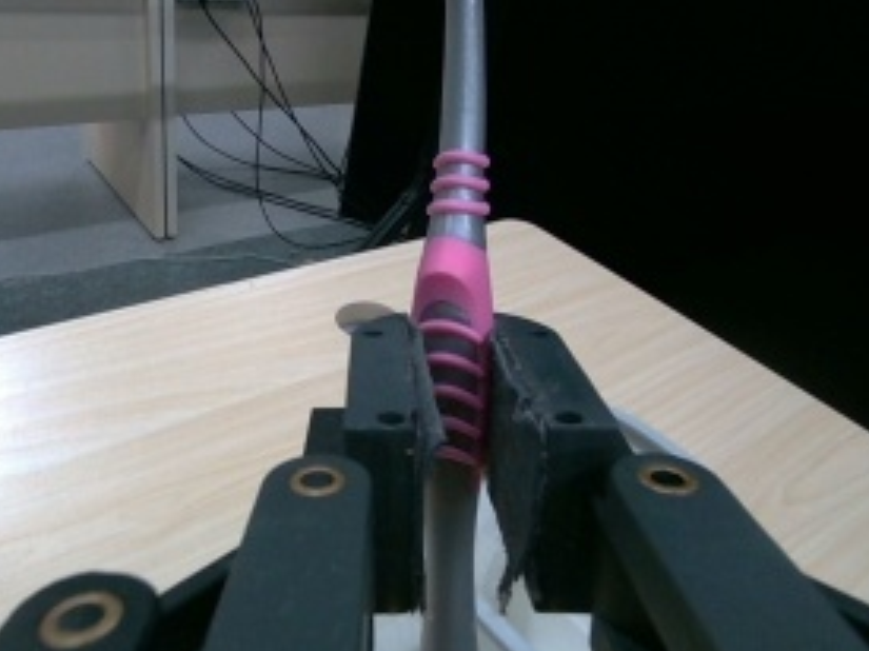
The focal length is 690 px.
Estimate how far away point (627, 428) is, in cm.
27.0
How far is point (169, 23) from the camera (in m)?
1.463
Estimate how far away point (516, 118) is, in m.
1.309
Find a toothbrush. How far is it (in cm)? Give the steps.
Position in the image: (453, 285)
Edges: (415, 321), (491, 322)
Span in the image = sqrt((491 - 415)**2 + (322 - 321)**2) = 76 px
Actual span ~ 1.2 cm
Distance = focal length * actual span / span in the image = 690 * 1.2 / 76 = 10.9 cm
